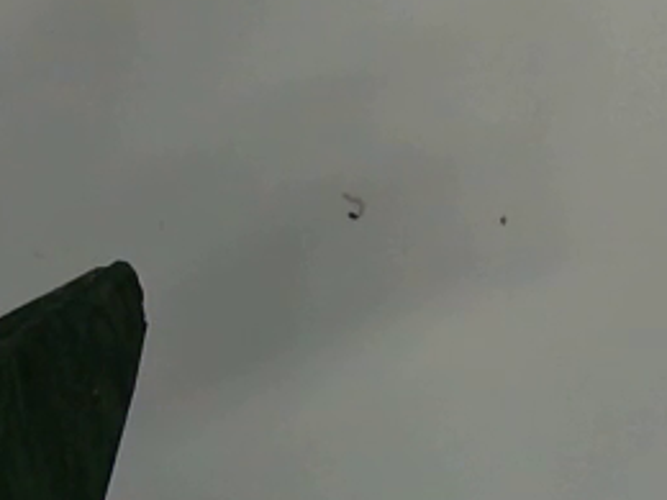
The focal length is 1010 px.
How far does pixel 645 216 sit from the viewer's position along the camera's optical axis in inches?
12.48

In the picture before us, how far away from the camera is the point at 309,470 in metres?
0.375

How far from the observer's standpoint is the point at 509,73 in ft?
1.008

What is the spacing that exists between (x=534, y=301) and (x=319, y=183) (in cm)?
8.2

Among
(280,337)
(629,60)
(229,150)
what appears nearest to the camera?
(629,60)

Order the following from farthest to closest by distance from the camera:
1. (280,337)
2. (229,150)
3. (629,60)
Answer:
1. (280,337)
2. (229,150)
3. (629,60)

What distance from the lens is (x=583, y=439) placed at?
351 millimetres

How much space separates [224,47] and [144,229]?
70 mm

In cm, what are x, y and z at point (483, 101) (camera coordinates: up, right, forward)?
(4.7, 4.7, 31.2)

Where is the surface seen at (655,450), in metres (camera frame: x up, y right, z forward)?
(-0.071, 0.113, 0.348)

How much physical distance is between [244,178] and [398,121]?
0.055 metres

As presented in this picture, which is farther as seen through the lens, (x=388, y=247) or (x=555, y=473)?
(x=555, y=473)

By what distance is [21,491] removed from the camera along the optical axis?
0.392 feet

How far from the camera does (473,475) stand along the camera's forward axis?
1.195 ft

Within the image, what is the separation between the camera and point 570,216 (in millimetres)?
321

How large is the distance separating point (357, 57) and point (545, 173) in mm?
70

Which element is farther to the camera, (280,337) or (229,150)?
(280,337)

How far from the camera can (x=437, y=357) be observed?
1.145 ft

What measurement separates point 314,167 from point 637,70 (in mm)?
108

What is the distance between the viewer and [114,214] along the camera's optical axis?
34.9 centimetres

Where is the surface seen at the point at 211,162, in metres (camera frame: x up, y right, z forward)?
(0.029, -0.039, 0.336)

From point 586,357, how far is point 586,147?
2.95 inches

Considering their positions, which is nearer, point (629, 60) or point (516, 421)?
point (629, 60)
